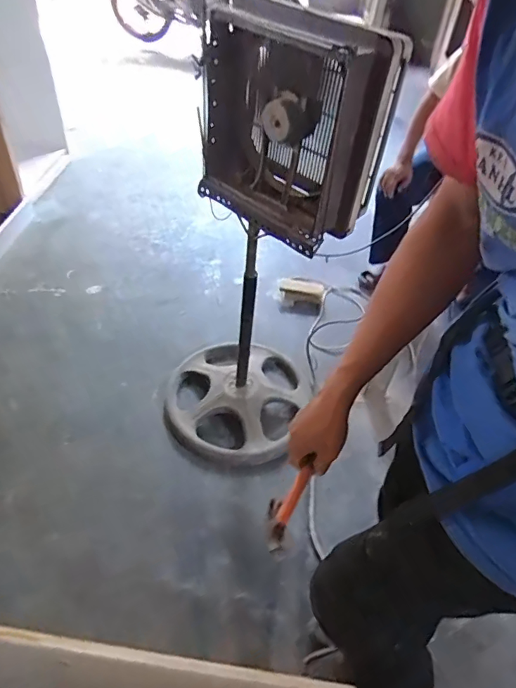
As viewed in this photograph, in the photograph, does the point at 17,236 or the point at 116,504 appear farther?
the point at 17,236

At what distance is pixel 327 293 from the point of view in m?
1.995

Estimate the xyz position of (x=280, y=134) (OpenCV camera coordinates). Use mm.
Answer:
(46, -431, 959)

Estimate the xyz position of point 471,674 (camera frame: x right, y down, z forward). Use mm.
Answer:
(487, 755, 1051)

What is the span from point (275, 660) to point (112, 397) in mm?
932

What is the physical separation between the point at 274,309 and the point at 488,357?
1496 mm

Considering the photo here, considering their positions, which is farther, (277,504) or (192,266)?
(192,266)

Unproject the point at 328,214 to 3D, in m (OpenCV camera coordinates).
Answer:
(0.149, -0.273, 0.979)

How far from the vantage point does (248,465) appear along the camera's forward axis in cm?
140.9

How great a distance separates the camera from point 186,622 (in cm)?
109.2

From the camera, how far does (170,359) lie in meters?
1.691

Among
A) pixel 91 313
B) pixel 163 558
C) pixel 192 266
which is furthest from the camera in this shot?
pixel 192 266

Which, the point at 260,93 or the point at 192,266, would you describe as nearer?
the point at 260,93

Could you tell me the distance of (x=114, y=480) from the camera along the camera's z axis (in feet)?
4.566

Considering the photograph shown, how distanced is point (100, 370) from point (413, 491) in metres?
1.211

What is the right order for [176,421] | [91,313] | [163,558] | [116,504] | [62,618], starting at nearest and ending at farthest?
[62,618] < [163,558] < [116,504] < [176,421] < [91,313]

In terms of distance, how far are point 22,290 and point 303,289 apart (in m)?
1.111

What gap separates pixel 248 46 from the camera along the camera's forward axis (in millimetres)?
983

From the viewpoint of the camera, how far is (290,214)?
1067 mm

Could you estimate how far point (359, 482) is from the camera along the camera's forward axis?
4.678 feet

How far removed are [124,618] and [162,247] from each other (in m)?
1.495

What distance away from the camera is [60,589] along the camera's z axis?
3.661 feet

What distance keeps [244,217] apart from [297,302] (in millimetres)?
851
